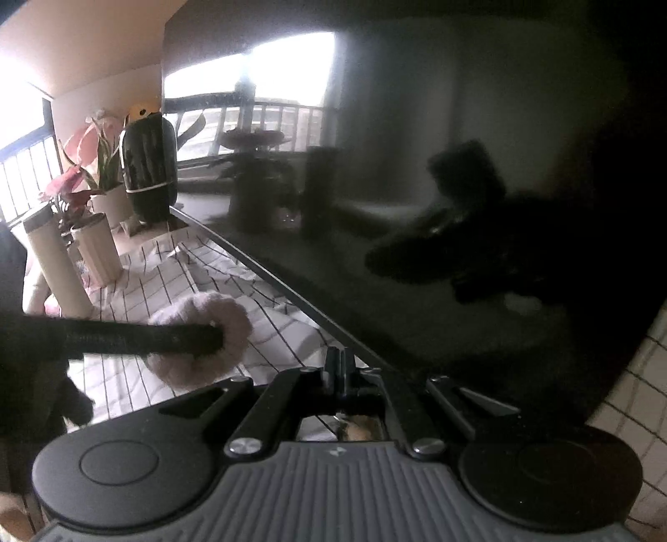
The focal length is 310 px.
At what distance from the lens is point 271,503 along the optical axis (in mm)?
41

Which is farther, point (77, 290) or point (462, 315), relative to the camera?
point (77, 290)

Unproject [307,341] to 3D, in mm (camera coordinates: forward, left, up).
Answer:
(371, 25, -71)

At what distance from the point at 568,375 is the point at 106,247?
699 mm

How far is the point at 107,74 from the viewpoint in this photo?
0.798 m

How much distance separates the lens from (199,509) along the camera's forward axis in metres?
0.037

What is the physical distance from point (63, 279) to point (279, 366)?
1.391ft

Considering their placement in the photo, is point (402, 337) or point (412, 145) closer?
point (412, 145)

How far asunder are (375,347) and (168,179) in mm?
620

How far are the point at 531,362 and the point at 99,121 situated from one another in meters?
1.364

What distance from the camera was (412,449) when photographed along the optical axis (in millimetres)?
54

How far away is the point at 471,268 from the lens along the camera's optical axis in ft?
0.527

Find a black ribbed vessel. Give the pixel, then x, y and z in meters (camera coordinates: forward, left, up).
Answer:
(148,167), at (0.596, 0.417, 0.268)

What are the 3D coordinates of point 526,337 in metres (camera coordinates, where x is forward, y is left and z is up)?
(0.142, -0.108, -0.030)

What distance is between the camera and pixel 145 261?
574 mm

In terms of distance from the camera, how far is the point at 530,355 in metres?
0.142

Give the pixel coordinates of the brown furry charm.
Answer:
(361,430)

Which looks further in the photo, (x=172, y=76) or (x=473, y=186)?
(x=172, y=76)

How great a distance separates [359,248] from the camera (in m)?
0.231
